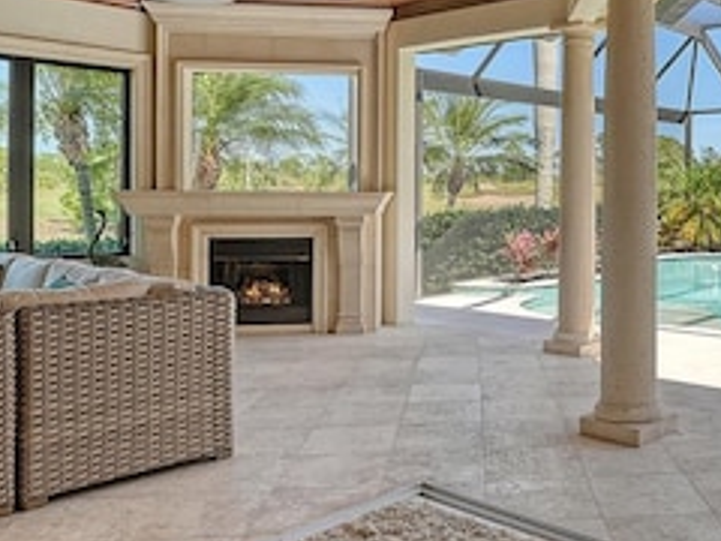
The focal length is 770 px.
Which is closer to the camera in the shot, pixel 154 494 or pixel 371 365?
pixel 154 494

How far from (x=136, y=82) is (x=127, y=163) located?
72 cm

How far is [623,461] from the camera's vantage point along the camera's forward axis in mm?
3553

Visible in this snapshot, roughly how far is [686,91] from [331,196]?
8.00 meters

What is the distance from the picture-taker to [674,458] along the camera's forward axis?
351 centimetres

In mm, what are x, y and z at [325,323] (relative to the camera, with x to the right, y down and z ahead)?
(-219, 458, 7430)

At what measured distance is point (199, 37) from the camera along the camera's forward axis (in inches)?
289

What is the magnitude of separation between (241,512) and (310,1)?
4.75 m

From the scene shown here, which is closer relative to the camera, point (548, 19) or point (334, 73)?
point (548, 19)

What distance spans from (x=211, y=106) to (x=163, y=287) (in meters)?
3.84

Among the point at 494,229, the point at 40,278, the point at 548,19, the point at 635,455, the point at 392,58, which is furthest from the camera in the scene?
the point at 494,229

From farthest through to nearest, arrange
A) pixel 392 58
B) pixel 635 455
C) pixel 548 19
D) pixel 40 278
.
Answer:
pixel 392 58 → pixel 548 19 → pixel 40 278 → pixel 635 455

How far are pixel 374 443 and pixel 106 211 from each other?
4.28 meters

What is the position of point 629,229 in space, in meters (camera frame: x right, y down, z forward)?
(1.36, -0.20, 3.71)

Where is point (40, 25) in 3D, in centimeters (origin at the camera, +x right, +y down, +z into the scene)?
(-241, -200, 702)

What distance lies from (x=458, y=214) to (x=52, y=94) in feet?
16.6

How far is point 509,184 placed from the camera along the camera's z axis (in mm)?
10934

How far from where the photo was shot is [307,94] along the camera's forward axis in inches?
298

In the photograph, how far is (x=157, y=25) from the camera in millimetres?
7347

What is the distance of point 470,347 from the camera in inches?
251

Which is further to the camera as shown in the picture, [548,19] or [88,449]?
[548,19]

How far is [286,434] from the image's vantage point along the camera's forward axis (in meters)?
4.44

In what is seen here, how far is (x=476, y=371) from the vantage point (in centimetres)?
555
